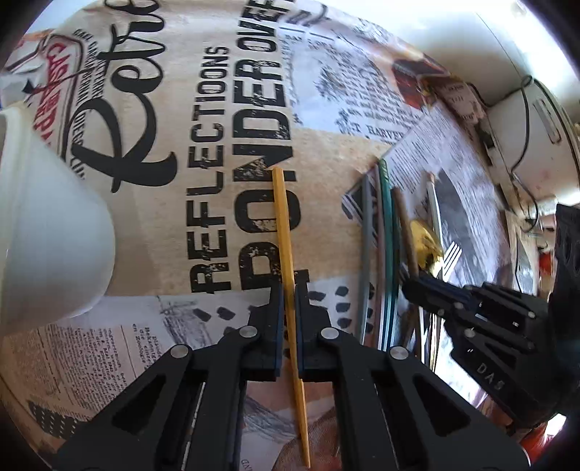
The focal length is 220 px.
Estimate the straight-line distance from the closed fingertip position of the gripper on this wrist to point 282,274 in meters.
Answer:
0.01

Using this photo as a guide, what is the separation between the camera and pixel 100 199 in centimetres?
10.0

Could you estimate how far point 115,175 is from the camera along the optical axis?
107mm

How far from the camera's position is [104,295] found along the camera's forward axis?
9.5 cm

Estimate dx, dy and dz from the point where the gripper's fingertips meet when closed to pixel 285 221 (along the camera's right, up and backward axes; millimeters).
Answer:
(-3, 42, -3)

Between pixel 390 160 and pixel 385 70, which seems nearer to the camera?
pixel 390 160

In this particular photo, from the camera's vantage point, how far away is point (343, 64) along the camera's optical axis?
0.19 meters

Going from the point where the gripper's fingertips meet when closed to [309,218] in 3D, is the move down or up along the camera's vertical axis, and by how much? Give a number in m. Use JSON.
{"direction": "up", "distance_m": 0.045}

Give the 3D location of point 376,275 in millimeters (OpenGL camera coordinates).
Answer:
(62, -31, -152)

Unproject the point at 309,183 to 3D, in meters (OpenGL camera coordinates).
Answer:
(0.013, 0.034, -0.148)

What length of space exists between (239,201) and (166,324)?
0.280 ft

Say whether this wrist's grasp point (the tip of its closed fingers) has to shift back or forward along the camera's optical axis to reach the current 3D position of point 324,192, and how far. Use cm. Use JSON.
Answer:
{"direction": "forward", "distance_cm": 1.9}

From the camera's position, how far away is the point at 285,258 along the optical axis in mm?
128

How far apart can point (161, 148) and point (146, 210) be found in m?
0.04

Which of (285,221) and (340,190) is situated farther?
(340,190)

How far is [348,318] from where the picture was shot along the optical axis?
0.14 meters

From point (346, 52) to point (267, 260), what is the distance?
259 millimetres

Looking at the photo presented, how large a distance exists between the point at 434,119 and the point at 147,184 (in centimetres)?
33.2

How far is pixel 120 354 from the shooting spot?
0.297 ft

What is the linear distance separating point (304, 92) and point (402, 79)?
0.598ft

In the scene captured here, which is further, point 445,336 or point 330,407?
point 445,336

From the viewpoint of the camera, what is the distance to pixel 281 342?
7.7cm

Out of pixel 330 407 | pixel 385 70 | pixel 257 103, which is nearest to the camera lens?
pixel 330 407

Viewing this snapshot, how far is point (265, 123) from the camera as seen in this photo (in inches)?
5.73

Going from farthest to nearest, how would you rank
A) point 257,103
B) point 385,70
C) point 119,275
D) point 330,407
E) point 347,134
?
point 385,70 > point 347,134 > point 257,103 > point 330,407 > point 119,275

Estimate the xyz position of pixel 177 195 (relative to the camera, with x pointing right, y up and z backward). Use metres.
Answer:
(-0.067, 0.022, -0.120)

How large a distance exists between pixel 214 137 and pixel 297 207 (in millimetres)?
73
